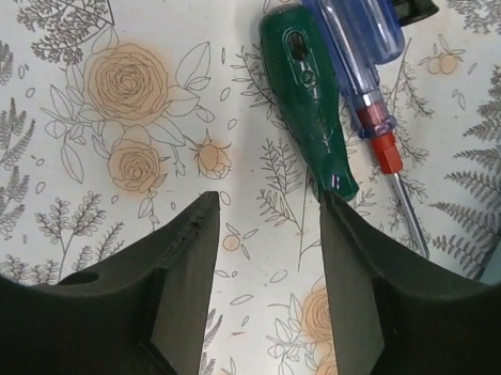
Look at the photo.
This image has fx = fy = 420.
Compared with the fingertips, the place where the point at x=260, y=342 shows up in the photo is lower.
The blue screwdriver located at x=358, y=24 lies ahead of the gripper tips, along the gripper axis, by 9 centimeters.
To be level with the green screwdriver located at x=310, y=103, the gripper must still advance 5 centimeters.
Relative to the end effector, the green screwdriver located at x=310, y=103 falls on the right.
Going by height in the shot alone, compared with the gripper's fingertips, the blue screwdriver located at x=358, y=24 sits higher.
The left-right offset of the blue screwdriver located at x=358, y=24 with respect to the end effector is 4 centimeters to the right.
